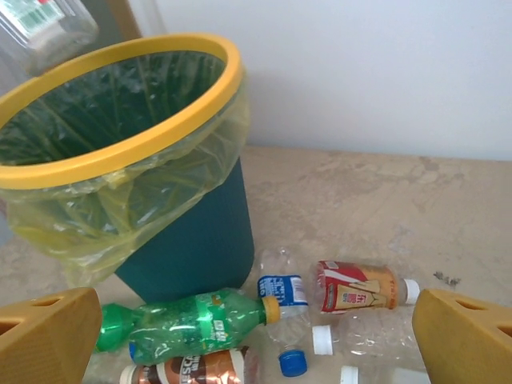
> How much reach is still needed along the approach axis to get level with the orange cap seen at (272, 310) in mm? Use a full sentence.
Looking down the gripper's axis, the fingertips are behind the orange cap seen at (272, 310) by 187 millimetres.
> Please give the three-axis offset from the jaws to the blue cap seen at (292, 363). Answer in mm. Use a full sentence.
The hand-frame displacement from the fingertips to the blue cap seen at (292, 363) is 40 millimetres right, 259 millimetres down and 158 millimetres forward.
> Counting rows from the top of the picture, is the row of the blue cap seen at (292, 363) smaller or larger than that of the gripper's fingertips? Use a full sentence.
The row number is larger for the blue cap seen at (292, 363).
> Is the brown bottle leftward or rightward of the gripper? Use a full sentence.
The brown bottle lies to the gripper's left.
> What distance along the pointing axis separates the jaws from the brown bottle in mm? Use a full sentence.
Moving straight along its axis, the tool tip reaches the level of the brown bottle after 144 millimetres.
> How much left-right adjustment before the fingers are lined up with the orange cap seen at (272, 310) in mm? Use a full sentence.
Seen from the wrist camera, the orange cap seen at (272, 310) is offset from the fingertips by 18 millimetres right.
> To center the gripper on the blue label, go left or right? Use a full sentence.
In this image, the blue label sits on the gripper's right.
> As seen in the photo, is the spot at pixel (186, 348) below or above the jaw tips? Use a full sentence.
In the photo, the spot at pixel (186, 348) is below the jaw tips.
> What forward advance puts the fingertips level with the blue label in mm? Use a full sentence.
The axial distance from the jaws to the blue label is 233 millimetres.
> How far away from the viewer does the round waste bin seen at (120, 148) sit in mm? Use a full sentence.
From where the picture was taken, the round waste bin is about 224 millimetres away.
